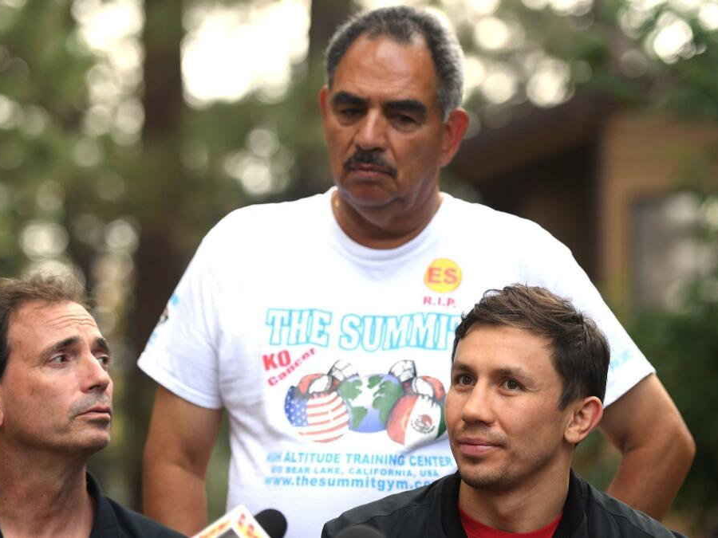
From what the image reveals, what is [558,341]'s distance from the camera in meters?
3.60

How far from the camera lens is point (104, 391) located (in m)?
3.92

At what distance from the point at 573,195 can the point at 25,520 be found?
15.3m

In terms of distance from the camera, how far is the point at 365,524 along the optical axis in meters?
3.57

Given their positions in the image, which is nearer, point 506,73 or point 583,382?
point 583,382

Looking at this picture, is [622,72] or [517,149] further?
[517,149]

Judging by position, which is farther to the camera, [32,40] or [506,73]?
[506,73]

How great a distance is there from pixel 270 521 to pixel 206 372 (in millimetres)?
646

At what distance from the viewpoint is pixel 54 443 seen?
3844mm

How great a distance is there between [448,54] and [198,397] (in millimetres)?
1352

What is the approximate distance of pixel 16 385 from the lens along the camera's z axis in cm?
392

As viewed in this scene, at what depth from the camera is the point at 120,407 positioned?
16.1 metres

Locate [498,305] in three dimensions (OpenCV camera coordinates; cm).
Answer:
(37, 10, 363)

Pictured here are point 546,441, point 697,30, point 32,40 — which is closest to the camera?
point 546,441

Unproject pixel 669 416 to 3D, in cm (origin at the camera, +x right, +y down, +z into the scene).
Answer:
(97, 46, 427)

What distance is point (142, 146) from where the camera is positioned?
50.6ft

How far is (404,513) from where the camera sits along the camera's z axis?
3627mm

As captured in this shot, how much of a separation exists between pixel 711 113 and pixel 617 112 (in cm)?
701

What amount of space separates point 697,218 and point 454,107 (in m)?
4.73

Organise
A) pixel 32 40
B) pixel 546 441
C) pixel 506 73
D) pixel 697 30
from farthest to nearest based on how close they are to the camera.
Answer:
pixel 506 73 > pixel 32 40 > pixel 697 30 > pixel 546 441

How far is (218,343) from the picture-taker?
13.8ft

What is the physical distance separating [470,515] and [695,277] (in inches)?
182

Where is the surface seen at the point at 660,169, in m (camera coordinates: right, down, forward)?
(3.36, -1.11, 15.21)
